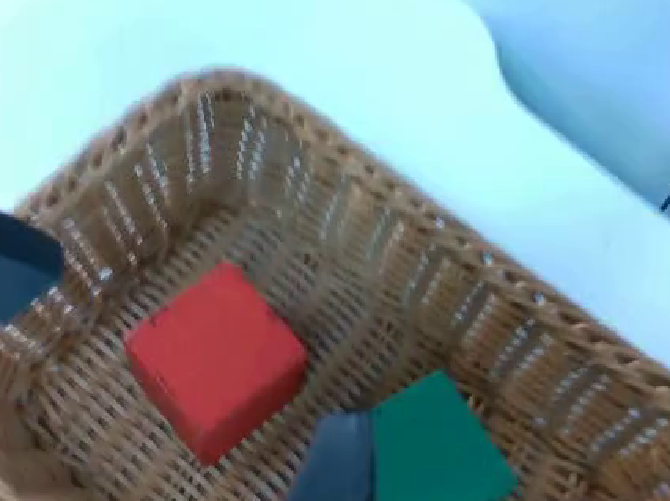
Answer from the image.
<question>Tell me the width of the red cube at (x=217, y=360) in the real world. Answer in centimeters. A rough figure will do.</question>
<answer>6 centimeters</answer>
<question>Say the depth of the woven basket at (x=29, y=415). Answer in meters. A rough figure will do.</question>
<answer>0.38 meters</answer>
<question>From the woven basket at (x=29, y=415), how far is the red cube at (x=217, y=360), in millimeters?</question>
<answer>90 millimeters</answer>
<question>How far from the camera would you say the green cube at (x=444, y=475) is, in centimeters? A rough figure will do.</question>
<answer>34 centimeters</answer>
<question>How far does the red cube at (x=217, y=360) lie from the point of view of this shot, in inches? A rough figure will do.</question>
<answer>14 inches</answer>
